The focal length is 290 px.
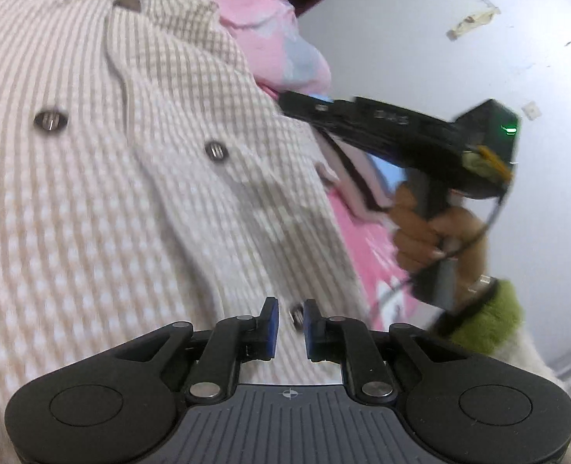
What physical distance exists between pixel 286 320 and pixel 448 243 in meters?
0.146

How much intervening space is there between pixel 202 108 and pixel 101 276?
0.214 metres

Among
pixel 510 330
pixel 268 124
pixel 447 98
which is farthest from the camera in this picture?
pixel 447 98

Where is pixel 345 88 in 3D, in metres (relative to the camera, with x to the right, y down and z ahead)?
(0.325, -0.784, 1.426)

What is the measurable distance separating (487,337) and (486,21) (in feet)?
5.455

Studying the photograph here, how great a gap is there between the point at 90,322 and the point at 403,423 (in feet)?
0.410

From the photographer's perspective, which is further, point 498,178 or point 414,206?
point 414,206

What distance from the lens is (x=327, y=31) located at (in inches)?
56.92

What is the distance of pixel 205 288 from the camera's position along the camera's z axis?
16.5cm

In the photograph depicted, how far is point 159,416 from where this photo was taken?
0.157 feet

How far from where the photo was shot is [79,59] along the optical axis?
15.5 cm

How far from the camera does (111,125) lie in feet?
0.533

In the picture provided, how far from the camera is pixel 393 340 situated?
8.5 cm

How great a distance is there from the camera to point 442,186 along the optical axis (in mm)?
193

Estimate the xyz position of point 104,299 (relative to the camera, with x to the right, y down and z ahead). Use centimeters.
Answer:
(-8.5, 3.1, 11.4)

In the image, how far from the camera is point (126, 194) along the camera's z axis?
14.8 centimetres

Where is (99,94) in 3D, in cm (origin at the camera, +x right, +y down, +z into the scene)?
(-13.6, -10.0, 16.1)

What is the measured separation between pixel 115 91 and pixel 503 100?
1.520 metres

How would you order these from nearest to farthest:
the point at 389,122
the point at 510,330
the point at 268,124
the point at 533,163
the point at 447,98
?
the point at 389,122, the point at 510,330, the point at 268,124, the point at 533,163, the point at 447,98

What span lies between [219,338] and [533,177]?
1.479 meters

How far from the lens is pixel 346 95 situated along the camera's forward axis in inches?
56.16

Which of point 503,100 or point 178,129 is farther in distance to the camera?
point 503,100

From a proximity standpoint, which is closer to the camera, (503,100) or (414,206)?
(414,206)
